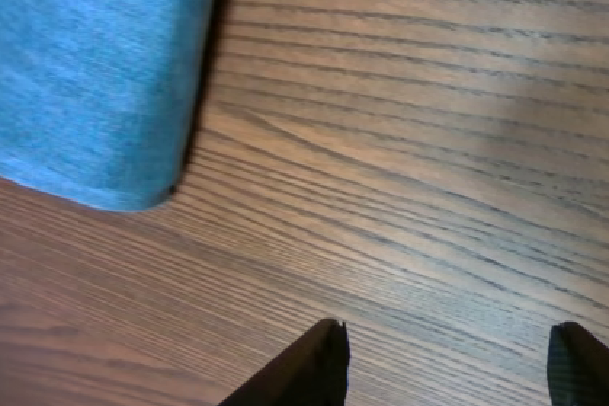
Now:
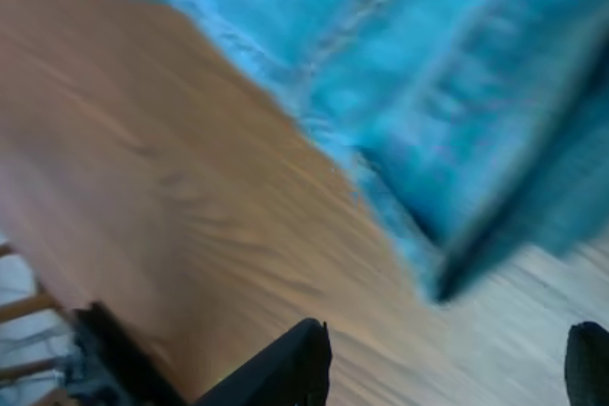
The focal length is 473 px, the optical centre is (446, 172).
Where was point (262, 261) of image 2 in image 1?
[13, 317]
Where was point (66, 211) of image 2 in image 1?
out of view
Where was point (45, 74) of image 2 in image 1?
out of view
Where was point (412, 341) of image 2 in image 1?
[165, 342]
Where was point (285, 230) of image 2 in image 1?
[21, 279]
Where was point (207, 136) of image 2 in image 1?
out of view
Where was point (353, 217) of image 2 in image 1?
[73, 246]
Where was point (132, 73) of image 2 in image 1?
out of view
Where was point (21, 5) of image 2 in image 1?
out of view
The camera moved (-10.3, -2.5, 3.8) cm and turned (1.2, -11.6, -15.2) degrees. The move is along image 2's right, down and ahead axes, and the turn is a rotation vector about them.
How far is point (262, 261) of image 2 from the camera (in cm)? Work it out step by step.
In image 1: (13, 317)
Lens distortion: small
Corrected for the turn = (13, 317) rotated by (-1.2, 11.6, 15.2) degrees = (142, 215)
Shift in x = 142 − 262 = -120 px
Pixels from centre = 142 − 446 = -304 px
Depth = (focal length × move right − pixels from centre × move ahead) / shift = (473 × (-10.3) − (-304) × 3.8) / (-120) = (-4871.9 − (-1155.2)) / (-120) = -3716.7 / (-120) = 31.0 cm
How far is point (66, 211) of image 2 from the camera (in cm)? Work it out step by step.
In image 1: out of view, so can't triangulate
Depth ≈ 43.9 cm
